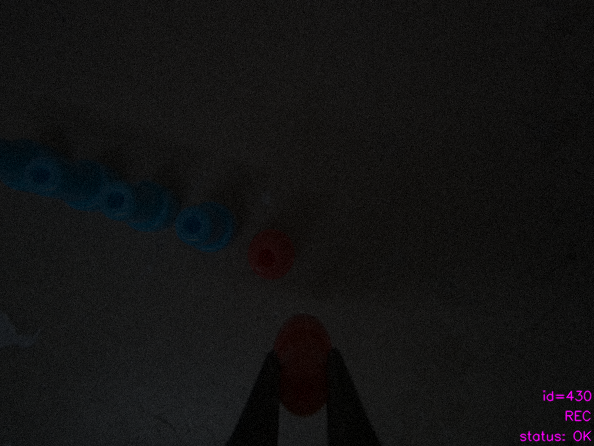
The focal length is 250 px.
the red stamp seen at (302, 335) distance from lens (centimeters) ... 10
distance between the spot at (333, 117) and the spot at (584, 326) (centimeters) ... 21
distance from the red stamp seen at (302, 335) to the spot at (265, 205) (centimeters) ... 8
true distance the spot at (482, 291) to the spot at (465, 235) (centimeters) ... 4
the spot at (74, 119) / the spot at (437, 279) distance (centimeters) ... 24
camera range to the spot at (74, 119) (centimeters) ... 15
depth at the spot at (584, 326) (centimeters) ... 16
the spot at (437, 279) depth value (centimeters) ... 16
